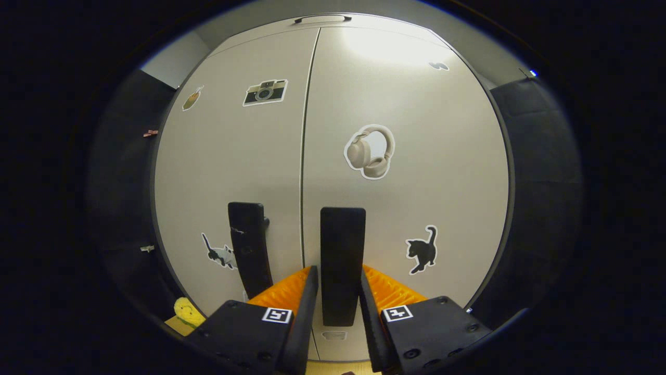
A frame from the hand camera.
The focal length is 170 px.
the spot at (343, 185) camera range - 136 mm
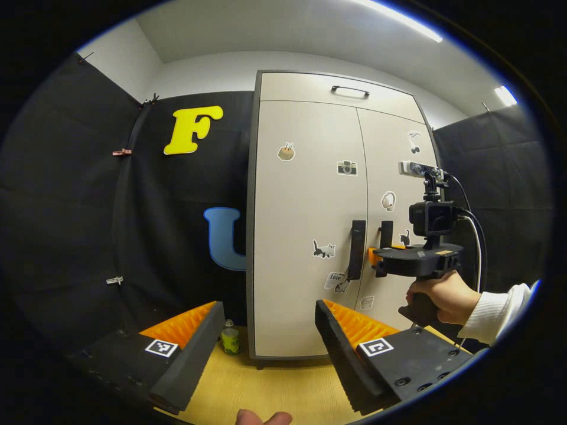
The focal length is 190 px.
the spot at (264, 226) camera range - 398 mm
